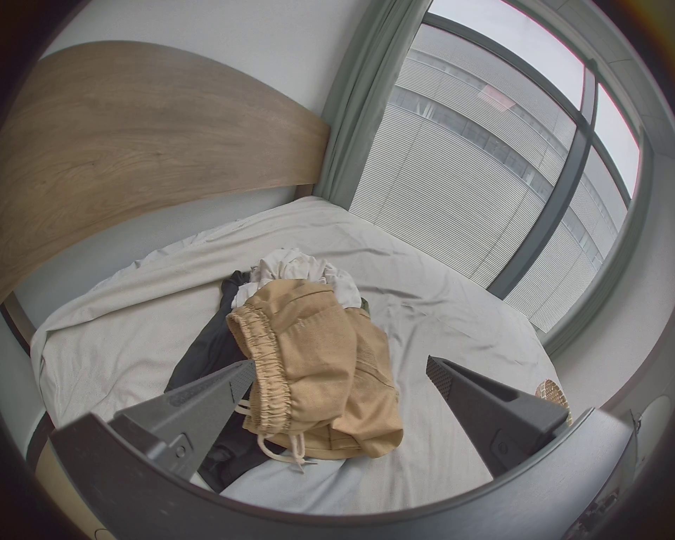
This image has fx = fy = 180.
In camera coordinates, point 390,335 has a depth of 44.4 centimeters.
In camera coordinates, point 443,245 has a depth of 121.4 centimeters.
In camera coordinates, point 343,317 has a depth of 22.2 centimeters.
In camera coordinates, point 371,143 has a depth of 96.4 centimeters.
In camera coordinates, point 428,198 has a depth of 111.7 centimeters.
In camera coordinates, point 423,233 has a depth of 122.5 centimeters.
